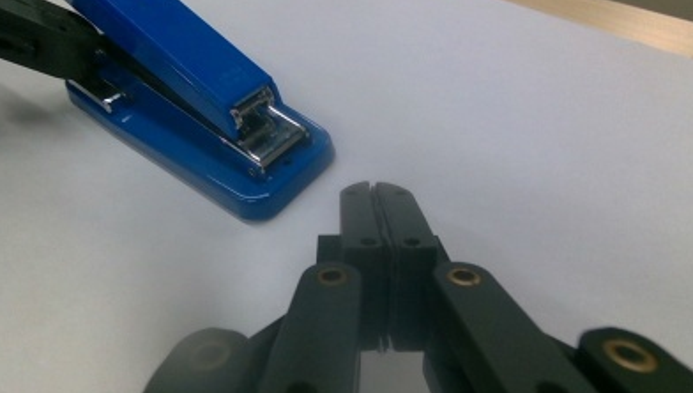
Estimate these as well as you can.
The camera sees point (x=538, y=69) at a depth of 20.2 cm.
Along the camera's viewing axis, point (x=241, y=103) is 13.0 cm out.
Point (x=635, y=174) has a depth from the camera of 15.8 cm.
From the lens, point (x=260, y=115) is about 14.3 cm away.
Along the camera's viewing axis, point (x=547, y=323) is 11.9 cm out.
